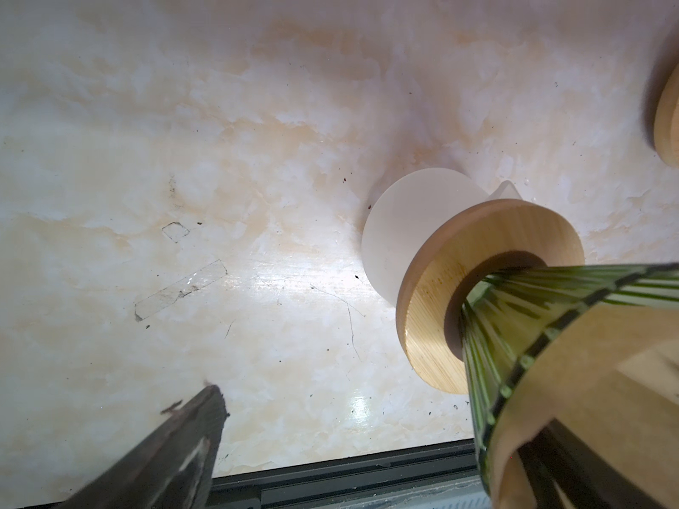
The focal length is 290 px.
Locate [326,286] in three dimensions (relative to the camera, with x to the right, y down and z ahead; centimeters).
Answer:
(-0.9, 2.3, 22.6)

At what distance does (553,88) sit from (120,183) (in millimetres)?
300

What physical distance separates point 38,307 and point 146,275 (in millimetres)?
65

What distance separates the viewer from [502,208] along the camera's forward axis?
0.116 m

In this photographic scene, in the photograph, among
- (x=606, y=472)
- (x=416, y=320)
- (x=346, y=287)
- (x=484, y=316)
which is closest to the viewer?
(x=606, y=472)

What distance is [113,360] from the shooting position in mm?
218

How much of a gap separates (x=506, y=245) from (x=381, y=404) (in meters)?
0.221

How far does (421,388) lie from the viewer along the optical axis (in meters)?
0.291

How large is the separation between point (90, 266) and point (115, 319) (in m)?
0.038

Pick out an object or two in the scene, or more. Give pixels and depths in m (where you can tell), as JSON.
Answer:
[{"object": "green ribbed glass dripper", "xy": [564, 291]}, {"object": "frosted white vessel", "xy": [391, 229]}, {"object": "tan paper coffee filter", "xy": [607, 352], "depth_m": 0.063}]

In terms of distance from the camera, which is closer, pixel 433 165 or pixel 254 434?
pixel 433 165

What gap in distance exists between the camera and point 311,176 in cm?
19.3

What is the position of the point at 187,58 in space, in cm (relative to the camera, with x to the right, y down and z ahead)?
(-8.2, -10.1, 15.8)

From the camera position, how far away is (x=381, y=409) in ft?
0.955

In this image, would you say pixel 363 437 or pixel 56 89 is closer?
pixel 56 89

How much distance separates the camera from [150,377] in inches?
9.00

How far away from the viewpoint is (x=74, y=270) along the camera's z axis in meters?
0.190

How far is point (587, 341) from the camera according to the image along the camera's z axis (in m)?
0.066
